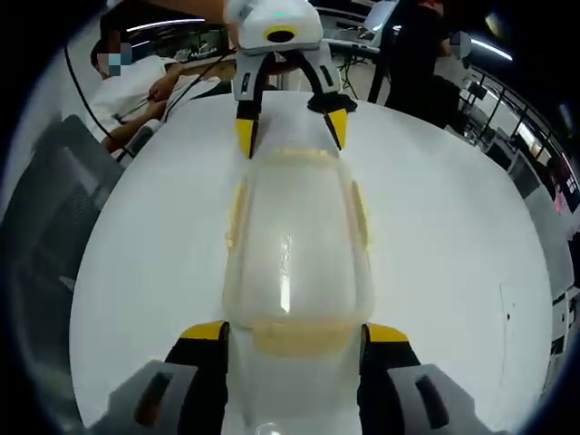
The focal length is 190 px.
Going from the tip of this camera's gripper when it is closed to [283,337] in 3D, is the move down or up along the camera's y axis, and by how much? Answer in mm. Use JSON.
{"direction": "down", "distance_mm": 20}

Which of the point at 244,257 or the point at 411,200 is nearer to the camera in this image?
the point at 244,257

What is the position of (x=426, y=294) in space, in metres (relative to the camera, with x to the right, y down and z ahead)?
(0.126, 0.058, 0.139)

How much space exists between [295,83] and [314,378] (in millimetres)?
2005

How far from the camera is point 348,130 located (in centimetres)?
26.6

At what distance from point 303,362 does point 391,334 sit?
0.220 ft

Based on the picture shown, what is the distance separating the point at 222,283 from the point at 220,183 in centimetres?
11.0

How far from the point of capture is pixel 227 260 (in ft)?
0.49

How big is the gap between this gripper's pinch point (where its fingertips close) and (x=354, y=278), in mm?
47

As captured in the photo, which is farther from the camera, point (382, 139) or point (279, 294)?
point (382, 139)

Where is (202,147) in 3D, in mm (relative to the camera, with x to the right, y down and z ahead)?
(-126, -120, 231)

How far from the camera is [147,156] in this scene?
227 mm

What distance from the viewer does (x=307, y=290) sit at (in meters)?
0.14

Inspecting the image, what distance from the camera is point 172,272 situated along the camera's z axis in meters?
0.14

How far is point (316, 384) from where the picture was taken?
0.10m

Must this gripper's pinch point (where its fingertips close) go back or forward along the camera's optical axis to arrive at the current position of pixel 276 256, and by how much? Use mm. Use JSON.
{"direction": "forward", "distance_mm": 26}

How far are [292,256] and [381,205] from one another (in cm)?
11.4

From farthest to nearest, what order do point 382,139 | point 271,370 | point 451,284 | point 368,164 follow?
point 382,139
point 368,164
point 451,284
point 271,370

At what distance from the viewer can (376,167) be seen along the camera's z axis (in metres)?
0.22

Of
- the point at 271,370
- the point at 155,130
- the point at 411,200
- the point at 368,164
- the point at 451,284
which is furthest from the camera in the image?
the point at 155,130

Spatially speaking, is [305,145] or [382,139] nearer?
[305,145]

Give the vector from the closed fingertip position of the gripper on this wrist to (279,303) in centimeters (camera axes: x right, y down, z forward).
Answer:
(-2.0, -0.2, 0.6)

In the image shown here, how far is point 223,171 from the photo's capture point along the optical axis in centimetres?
20.4

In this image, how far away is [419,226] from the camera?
178 mm

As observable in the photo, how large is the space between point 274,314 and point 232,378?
0.199 ft

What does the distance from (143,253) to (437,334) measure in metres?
0.29

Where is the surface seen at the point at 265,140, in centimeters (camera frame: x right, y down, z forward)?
(-3.6, -12.4, 23.8)
